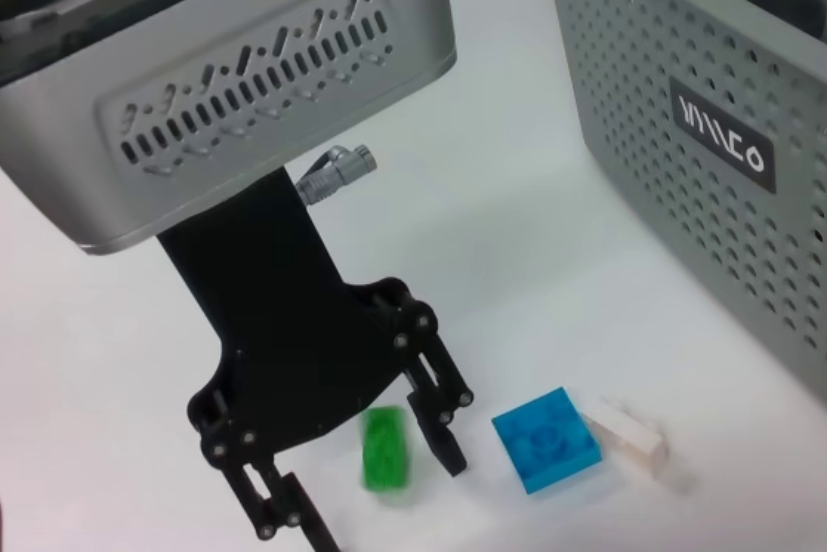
Distance from the green block seen at column 385, row 449 to the blue block seen at column 545, row 438? Use millimeters.
Approx. 62 millimeters.
To grasp the green block seen at column 385, row 449, what opening width is needed? Use millimeters.
Approx. 19 millimeters.
Quick one: depth of the blue block seen at column 545, row 438? Use millimeters.
Approx. 340 millimeters.
